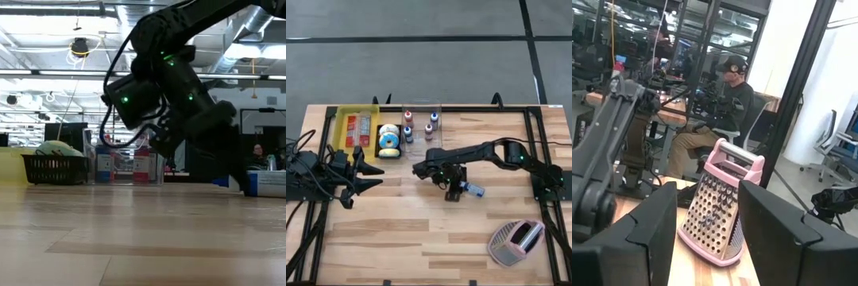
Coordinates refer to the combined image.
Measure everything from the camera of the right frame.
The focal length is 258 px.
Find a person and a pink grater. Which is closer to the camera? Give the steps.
Person: pixel (729, 94), depth ≈ 207.1 cm
Pink grater: pixel (721, 202), depth ≈ 55.0 cm
Depths: 55.0 < 207.1
Closer to the camera: pink grater
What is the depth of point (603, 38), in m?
4.203
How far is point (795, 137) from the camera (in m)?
4.333
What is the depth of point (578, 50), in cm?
423.4
